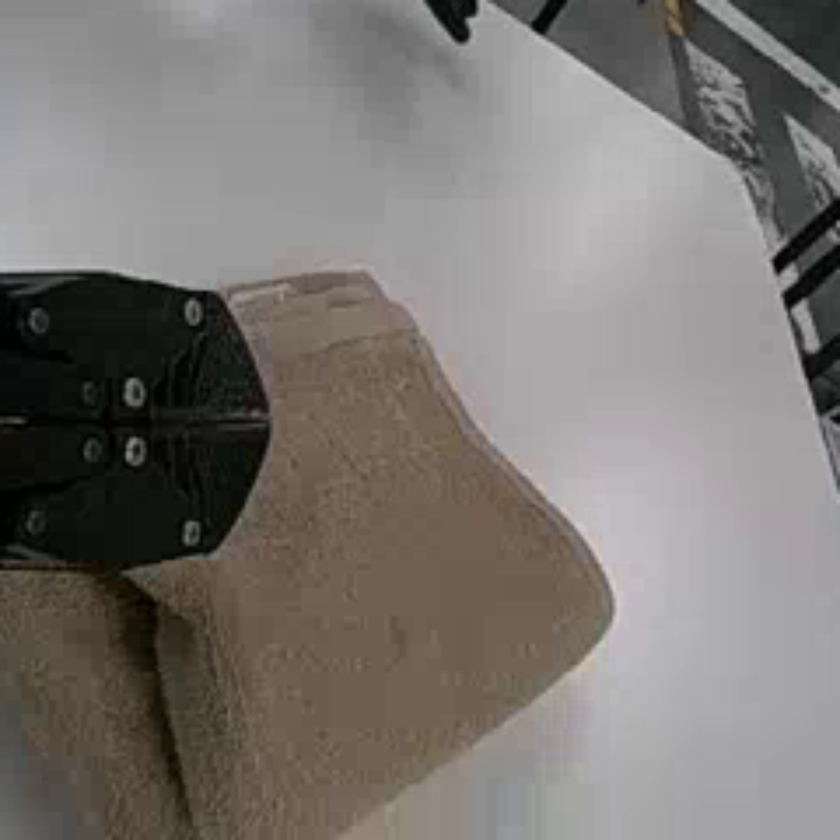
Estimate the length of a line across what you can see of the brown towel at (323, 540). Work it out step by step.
Physical span ≈ 14.6 cm
Edges: (158, 668), (471, 427)
Span in the image = √((471 − 158)² + (668 − 427)²) = 395 px
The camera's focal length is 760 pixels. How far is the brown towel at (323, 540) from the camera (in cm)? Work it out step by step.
Distance from the camera = focal length × physical span / span in the image = 760 × 14.6 / 395 = 28.1 cm
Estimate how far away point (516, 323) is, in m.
0.444
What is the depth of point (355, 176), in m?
0.439
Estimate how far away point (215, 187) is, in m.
0.371
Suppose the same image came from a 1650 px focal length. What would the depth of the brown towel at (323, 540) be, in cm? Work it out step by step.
Distance from the camera = focal length × physical span / span in the image = 1650 × 14.6 / 395 = 61.0 cm
